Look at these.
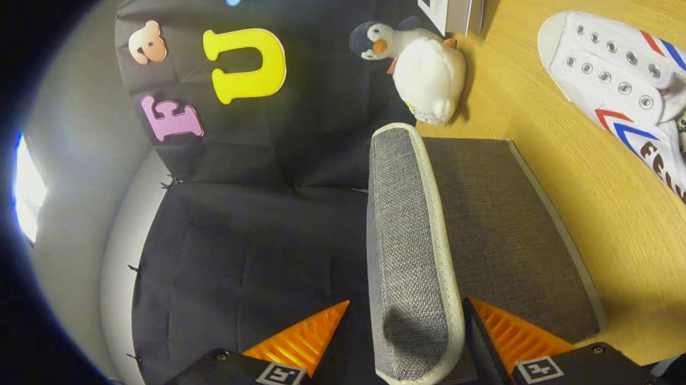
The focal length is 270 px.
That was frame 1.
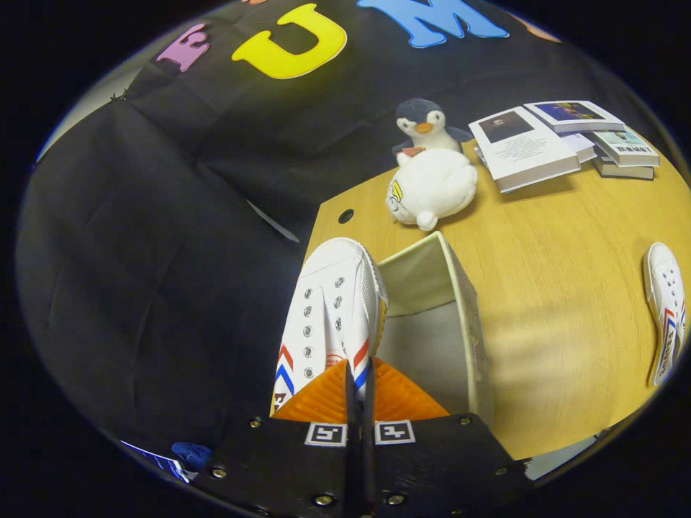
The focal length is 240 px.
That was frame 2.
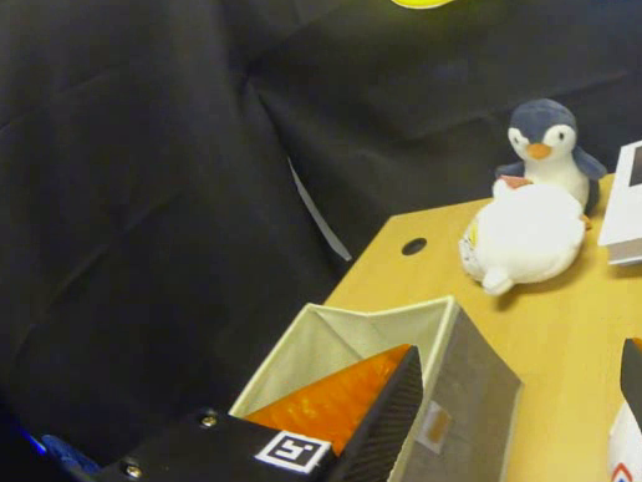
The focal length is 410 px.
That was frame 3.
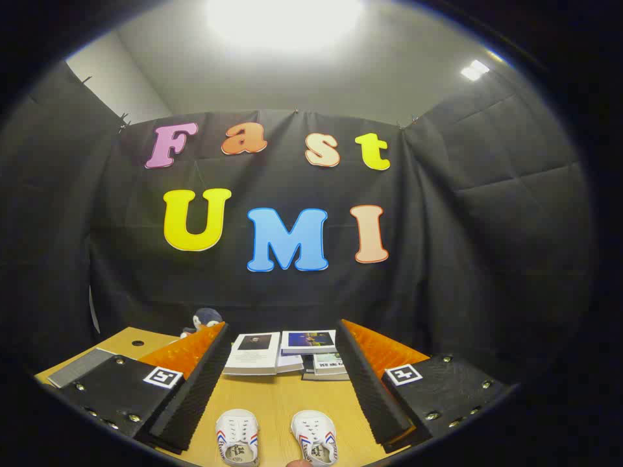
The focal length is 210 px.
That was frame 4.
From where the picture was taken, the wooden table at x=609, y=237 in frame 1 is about 134 mm away.
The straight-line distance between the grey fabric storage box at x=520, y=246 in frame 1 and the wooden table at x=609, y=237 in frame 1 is 87 mm.
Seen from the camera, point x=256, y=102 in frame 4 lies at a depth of 1934 mm.
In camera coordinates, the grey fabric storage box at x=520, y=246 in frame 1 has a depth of 174 mm.
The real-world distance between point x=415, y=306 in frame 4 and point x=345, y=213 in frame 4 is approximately 629 mm.
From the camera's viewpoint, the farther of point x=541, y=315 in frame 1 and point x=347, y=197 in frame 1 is point x=347, y=197 in frame 1.
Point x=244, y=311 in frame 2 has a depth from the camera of 914 mm.
